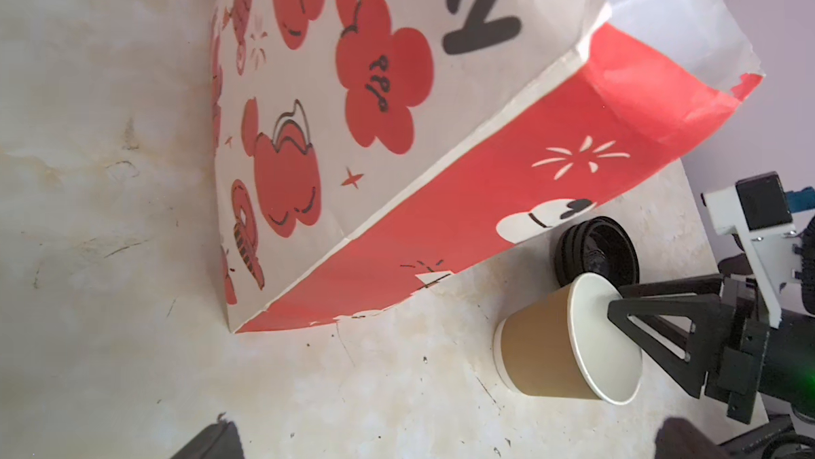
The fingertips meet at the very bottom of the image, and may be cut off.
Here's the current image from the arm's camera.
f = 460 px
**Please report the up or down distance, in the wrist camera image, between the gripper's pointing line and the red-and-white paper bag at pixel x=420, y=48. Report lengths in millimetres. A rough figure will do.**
up 66

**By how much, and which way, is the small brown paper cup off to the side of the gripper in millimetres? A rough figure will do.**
right 85

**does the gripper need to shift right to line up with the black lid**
Yes.

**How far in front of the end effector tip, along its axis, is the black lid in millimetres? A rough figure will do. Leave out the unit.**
352

